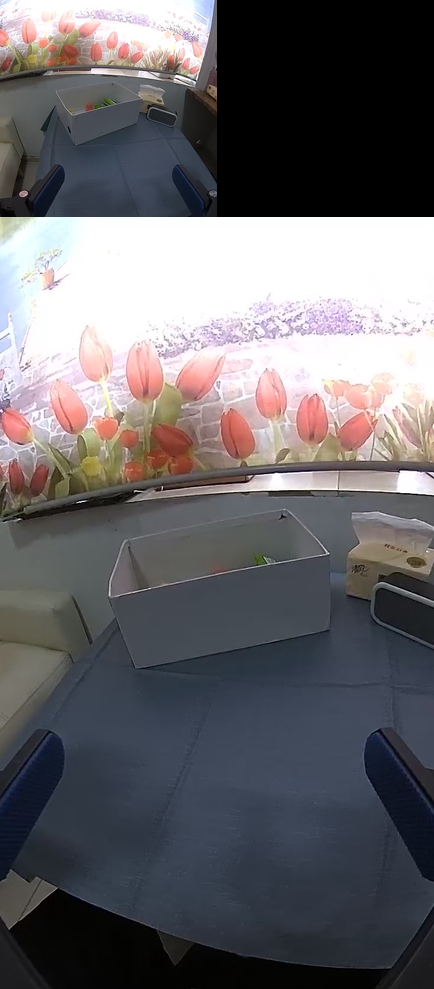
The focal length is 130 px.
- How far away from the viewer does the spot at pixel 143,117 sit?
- approximately 23.8in
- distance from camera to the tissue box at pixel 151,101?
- approximately 23.6in
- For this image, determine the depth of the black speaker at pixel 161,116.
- approximately 21.9in
